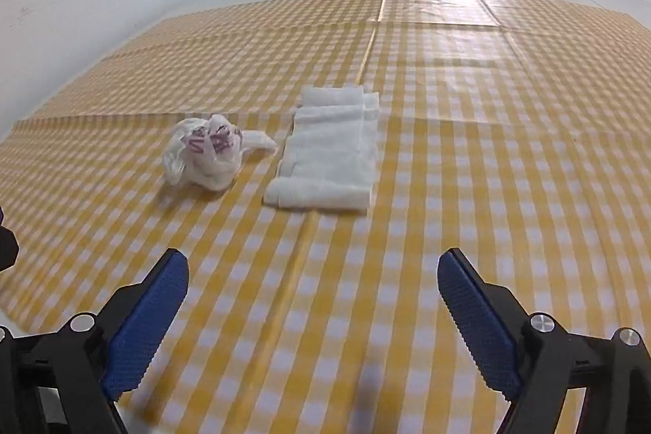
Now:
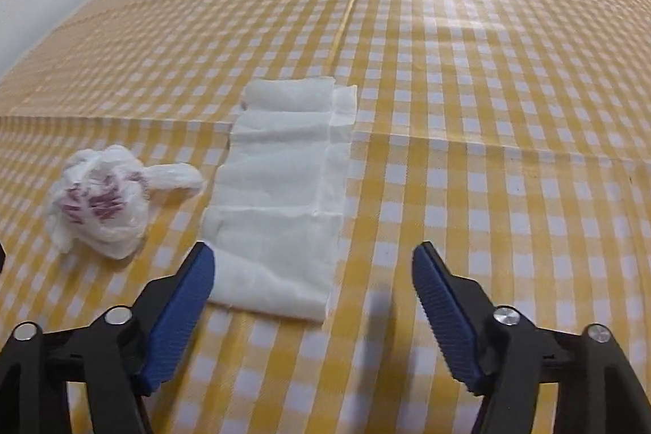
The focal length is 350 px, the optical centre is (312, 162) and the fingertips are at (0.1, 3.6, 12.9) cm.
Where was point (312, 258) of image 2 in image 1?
[359, 170]
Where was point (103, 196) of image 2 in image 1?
[220, 135]
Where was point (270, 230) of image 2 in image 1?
[330, 160]
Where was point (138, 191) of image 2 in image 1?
[238, 141]
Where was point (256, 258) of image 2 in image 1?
[322, 176]
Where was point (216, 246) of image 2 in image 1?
[293, 175]
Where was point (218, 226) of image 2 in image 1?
[293, 164]
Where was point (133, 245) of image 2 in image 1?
[228, 181]
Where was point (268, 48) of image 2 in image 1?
[311, 72]
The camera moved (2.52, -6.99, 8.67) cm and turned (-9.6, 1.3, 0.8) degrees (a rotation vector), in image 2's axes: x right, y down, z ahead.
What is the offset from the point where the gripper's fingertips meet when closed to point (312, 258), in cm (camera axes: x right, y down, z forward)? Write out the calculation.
Match in image 1: (359, 170)
Lens distortion: small
With the camera's turn undone = (359, 170) rotated by (9.6, -1.3, -0.8) degrees = (351, 110)
Shift in y = 110 - 258 = -148 px
Pixels from centre = 110 - 162 = -52 px
Depth = (focal length * move down - pixels from centre * move ahead) / shift = (350 * (-6.99) - (-52) * 8.67) / (-148) = (-2446.5 - (-450.84)) / (-148) = -1995.66 / (-148) = 13.5 cm
Right of the camera = (x - centre x) * depth / focal length = (312 - 312) * 13.5 / 350 = 0.0 cm
Down from the camera = (y - centre y) * depth / focal length = (258 - 162) * 13.5 / 350 = 3.7 cm
Offset = (right, down, depth) - fingertips = (0.0, 3.7, 13.5) - (0.1, 3.6, 12.9) = (-0.1, 0.1, 0.6) cm
Between the fingers? maybe
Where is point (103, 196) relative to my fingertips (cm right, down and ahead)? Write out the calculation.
Match in image 1: (220, 135)
Lens distortion: noticeable, but triangulation still works here
With the camera's turn undone = (220, 135) rotated by (9.6, -1.3, -0.8) degrees = (208, 76)
Shift in y = 76 - 196 = -120 px
Pixels from centre = 76 - 162 = -86 px
Depth = (focal length * move down - pixels from centre * move ahead) / shift = (350 * (-6.99) - (-86) * 8.67) / (-120) = (-2446.5 - (-745.62)) / (-120) = -1700.88 / (-120) = 14.2 cm
Right of the camera ~ -9.7 cm
Down from the camera ~ 1.6 cm
Offset = (right, down, depth) - fingertips = (-9.7, 1.6, 14.2) - (0.1, 3.6, 12.9) = (-9.8, -2.0, 1.3) cm
Between the fingers? no
